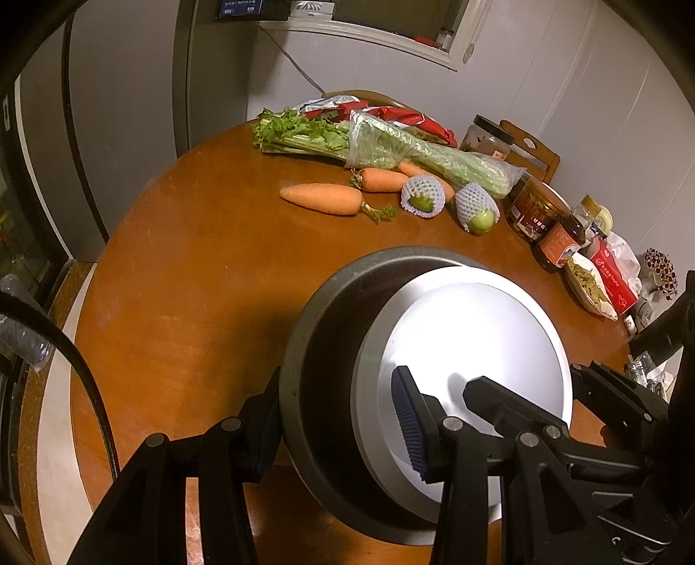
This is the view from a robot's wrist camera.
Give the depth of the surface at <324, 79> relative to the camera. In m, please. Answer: Approximately 0.905m
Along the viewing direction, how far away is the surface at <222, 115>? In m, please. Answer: Approximately 0.770m
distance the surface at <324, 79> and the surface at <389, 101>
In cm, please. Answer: Approximately 32.0cm
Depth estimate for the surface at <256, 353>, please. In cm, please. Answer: Approximately 18.0cm
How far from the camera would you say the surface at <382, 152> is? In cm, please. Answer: Approximately 32.0cm
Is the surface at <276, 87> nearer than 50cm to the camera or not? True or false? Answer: False
